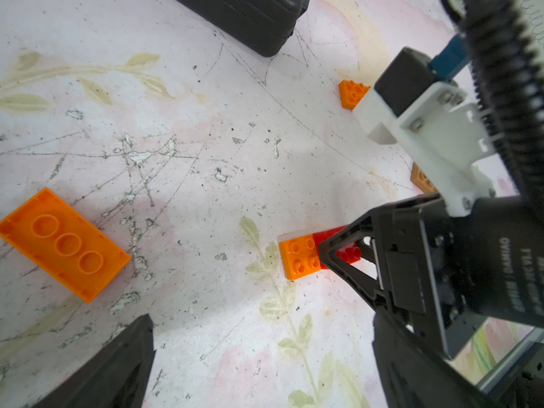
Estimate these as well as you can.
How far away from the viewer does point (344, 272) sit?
Depth: 17.6 cm.

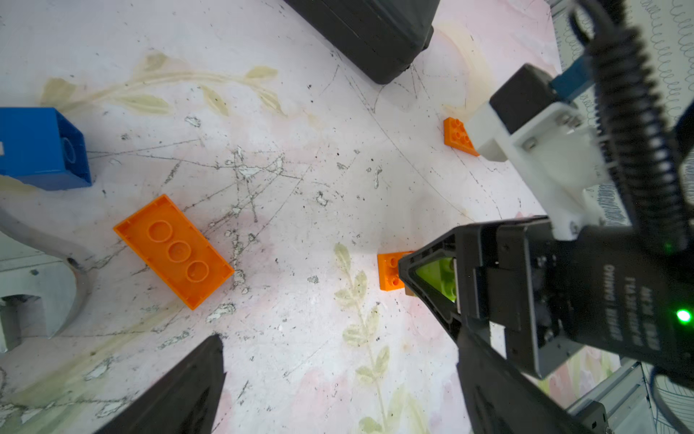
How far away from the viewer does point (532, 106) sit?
Depth: 13.2 cm.

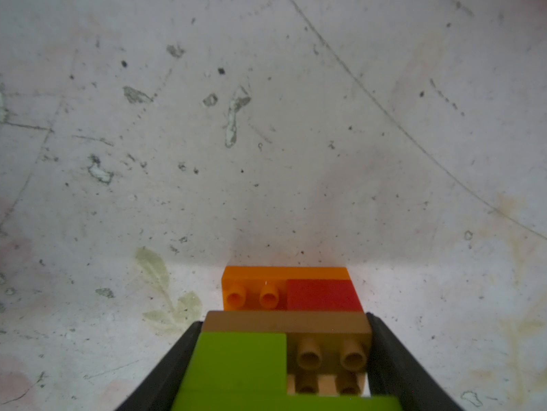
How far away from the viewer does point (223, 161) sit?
Depth: 10.5 cm.

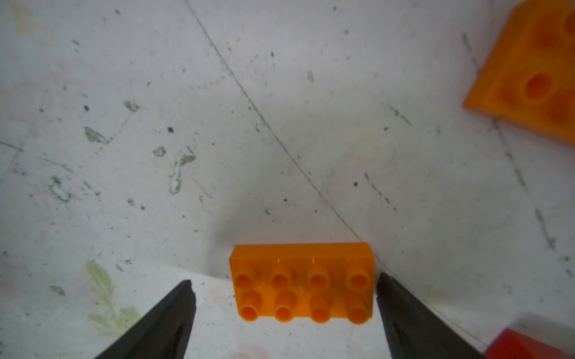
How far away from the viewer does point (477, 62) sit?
Depth: 7.0 cm.

